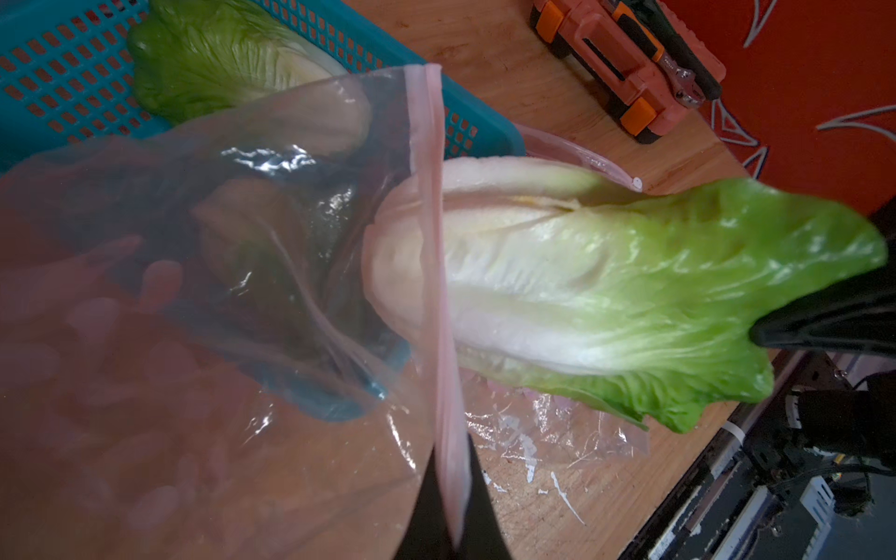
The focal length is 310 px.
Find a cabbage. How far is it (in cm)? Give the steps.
Location: (611, 290)
Opposite edges: (645, 414), (666, 196)
Apparent size = sqrt((666 - 645)**2 + (414 - 196)**2) = 219 px
Physical size ~ 8.0 cm
Depth = focal length * physical size / apparent size = 310 * 8.0 / 219 = 11.3 cm
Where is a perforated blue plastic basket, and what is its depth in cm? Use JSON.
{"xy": [91, 108], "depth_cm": 25.5}
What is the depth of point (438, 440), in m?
0.08
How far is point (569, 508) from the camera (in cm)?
29.4
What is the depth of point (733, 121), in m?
0.56
